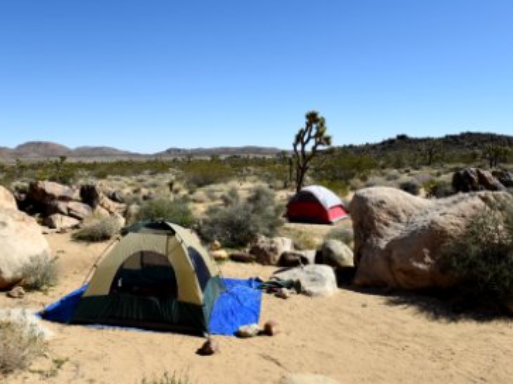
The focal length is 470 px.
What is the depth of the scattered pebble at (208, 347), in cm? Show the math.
Opposite edges: (196, 350), (218, 350)
True size ≈ 30.3 cm
Size in pixels = 218 - 196 = 22 px
Depth = focal length × true size / size in pixels = 470 × 30.3 / 22 = 647.3 cm
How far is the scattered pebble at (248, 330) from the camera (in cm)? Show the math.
Opposite edges: (235, 333), (261, 329)
True size ≈ 40.5 cm
Size in pixels = √((261 - 235)² + (333 - 329)²) = 26 px
Depth = focal length × true size / size in pixels = 470 × 40.5 / 26 = 732.1 cm
